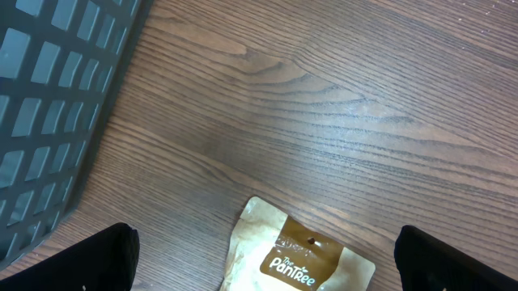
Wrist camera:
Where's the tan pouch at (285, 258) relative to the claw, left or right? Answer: Right
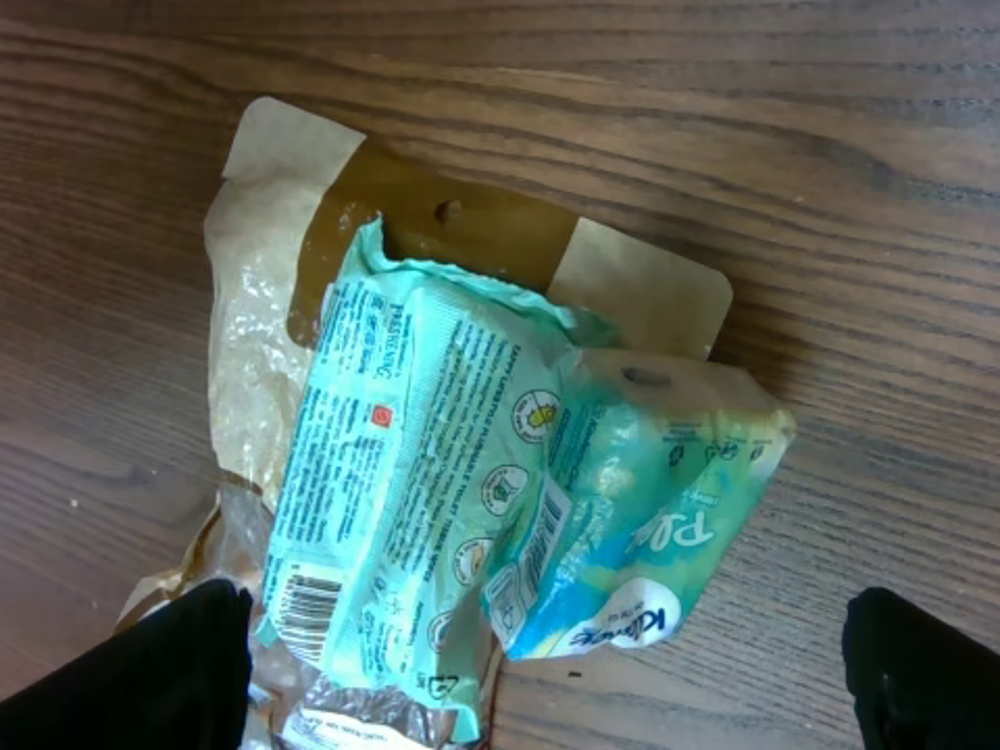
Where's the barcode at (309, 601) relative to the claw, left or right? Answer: Left
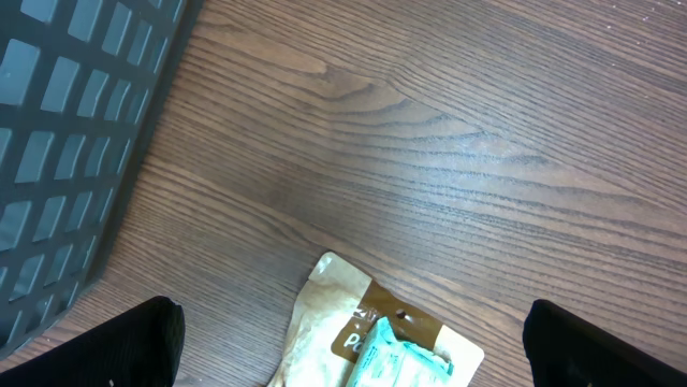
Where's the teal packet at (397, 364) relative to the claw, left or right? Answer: Right
